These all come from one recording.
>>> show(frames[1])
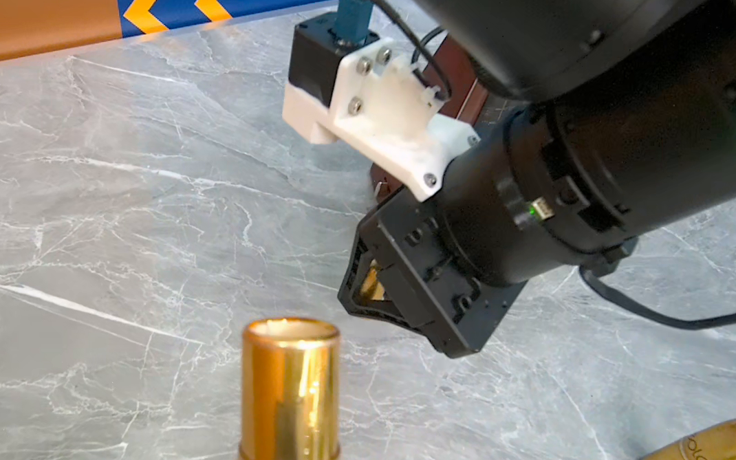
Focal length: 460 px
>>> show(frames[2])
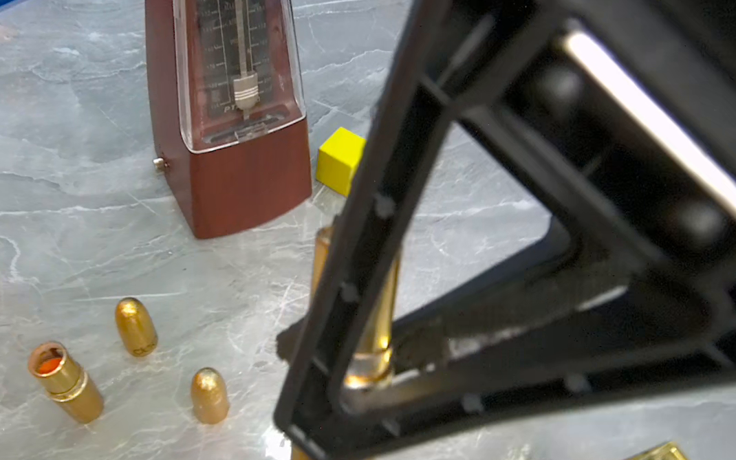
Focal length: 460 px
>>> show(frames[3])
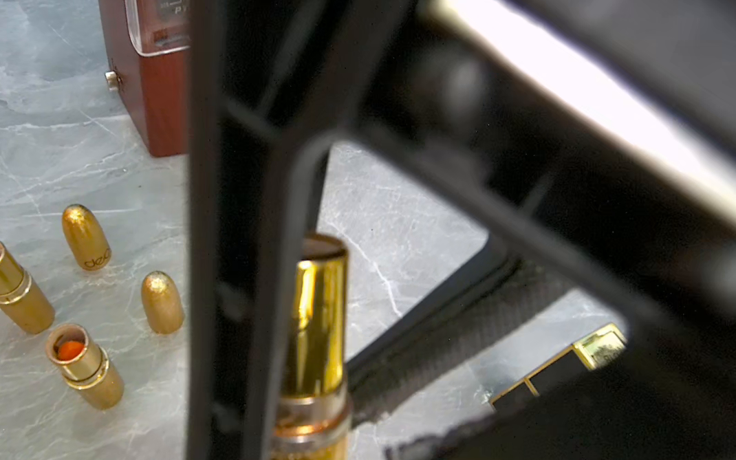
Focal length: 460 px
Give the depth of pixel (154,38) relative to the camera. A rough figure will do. Close to 10 in.
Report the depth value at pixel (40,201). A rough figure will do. Somewhere near 10 in.
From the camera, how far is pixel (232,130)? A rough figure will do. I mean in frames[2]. It's about 11 in away.
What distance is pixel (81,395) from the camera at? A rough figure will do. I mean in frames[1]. It's roughly 9 in from the lens.
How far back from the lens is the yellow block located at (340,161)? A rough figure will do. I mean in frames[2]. The camera is 13 in from the yellow block located at (340,161).
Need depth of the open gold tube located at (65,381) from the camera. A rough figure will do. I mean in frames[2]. About 7 in.
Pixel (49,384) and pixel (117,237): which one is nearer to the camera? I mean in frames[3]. Pixel (49,384) is the nearer one.
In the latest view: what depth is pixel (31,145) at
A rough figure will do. Pixel (31,145) sits about 11 in away.
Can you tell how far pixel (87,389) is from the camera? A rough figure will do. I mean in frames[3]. 7 in or so.
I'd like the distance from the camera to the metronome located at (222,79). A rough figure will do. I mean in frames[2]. 10 in, roughly.
